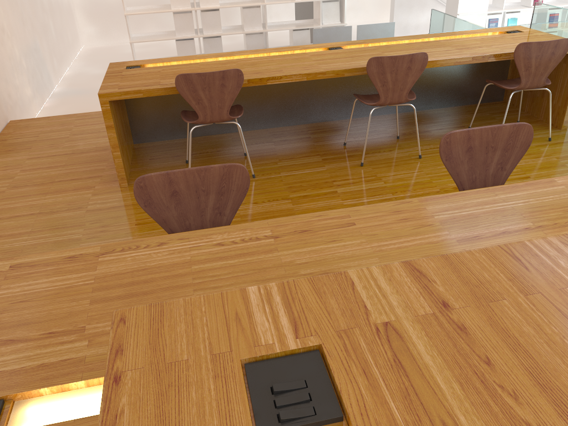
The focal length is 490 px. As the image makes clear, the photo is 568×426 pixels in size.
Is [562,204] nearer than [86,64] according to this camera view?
Yes

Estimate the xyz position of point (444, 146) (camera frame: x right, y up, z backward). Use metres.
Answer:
(0.60, 0.25, -1.85)

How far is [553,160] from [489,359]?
122 inches

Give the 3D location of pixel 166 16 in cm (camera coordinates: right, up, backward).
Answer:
(-238, 399, -997)

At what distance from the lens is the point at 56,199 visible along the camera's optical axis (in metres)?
3.00

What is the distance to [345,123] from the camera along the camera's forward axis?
3901 millimetres

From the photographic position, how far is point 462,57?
3.15 metres

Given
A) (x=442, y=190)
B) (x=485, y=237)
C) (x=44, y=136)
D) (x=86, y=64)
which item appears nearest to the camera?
(x=485, y=237)

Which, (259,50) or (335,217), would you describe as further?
(259,50)

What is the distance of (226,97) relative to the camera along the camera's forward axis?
286cm

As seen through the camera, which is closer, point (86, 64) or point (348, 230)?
point (348, 230)

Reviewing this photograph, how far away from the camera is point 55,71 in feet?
24.6

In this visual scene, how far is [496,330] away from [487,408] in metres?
0.11

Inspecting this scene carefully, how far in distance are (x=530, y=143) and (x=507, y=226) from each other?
651mm

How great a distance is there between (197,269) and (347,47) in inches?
108

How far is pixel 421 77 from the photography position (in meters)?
3.95

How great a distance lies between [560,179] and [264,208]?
1543mm

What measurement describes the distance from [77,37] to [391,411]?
34.8 feet

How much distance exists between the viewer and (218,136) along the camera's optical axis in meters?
3.78

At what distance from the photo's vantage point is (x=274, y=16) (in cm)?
1041

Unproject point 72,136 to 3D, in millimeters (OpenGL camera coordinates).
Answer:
(-2056, 743, -4791)

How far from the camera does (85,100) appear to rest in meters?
6.74

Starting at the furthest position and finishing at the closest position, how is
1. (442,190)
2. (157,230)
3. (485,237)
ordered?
(442,190) > (157,230) > (485,237)
